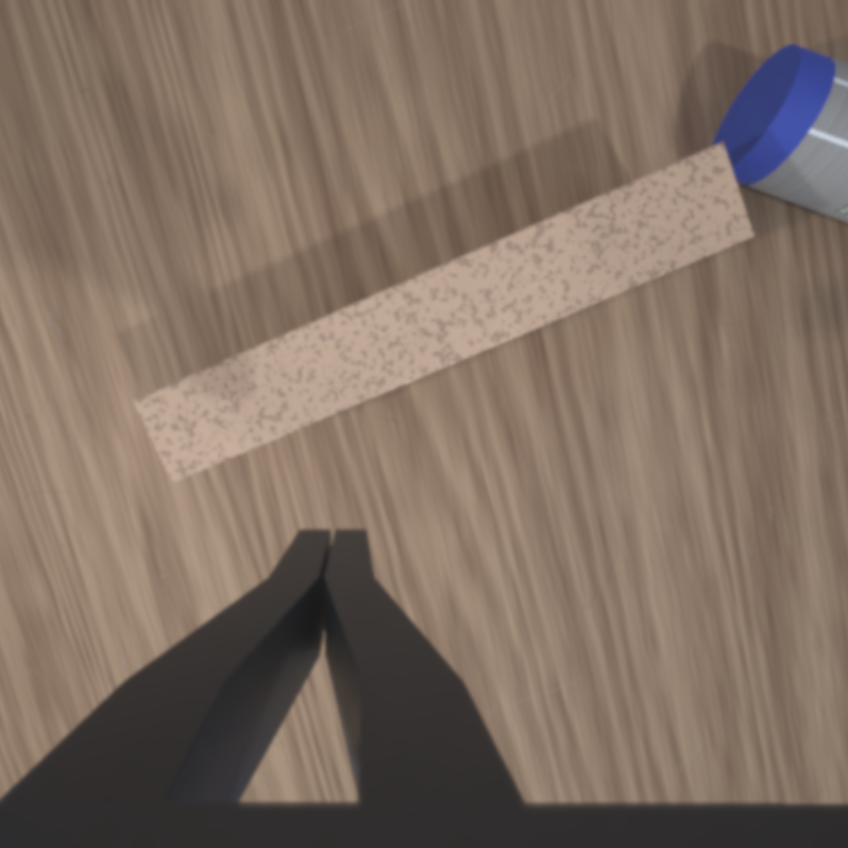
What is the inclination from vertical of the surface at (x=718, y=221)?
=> 90°
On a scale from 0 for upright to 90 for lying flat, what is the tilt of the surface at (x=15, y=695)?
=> 90°
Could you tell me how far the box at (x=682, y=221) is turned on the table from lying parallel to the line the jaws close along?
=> 23°
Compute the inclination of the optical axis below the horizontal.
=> 82°
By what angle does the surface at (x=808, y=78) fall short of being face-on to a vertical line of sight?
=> 10°
